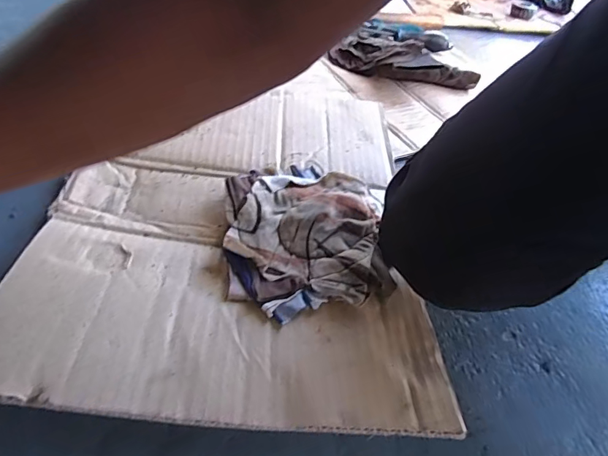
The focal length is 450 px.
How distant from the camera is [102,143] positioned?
25.5cm

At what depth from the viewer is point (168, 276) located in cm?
36.3

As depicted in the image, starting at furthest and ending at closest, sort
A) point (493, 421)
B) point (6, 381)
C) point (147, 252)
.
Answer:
point (147, 252)
point (493, 421)
point (6, 381)

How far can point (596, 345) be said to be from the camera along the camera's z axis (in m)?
0.402

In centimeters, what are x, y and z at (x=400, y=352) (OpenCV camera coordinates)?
(7.4, 9.6, 34.3)

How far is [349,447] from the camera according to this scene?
29.5 cm

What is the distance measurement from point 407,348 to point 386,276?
0.078 metres

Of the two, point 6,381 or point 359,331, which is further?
point 359,331

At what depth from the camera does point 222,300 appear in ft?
1.173

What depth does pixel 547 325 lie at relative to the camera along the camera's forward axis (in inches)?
16.04

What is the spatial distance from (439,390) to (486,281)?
8.9 centimetres

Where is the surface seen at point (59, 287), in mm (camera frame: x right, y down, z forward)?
(-177, 43, 328)

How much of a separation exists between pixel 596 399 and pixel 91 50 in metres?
0.428

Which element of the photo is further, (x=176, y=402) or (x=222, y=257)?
(x=222, y=257)

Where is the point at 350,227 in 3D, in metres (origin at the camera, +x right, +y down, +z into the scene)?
(0.043, 0.000, 0.419)

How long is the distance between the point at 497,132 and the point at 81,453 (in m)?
0.376

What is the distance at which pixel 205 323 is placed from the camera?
1.098 ft

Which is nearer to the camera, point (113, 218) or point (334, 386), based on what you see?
point (334, 386)

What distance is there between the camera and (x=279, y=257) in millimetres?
389

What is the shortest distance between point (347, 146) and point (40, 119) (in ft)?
1.130

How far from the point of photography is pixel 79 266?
0.349 meters

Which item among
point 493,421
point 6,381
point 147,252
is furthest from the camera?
point 147,252

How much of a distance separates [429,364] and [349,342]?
0.063 metres
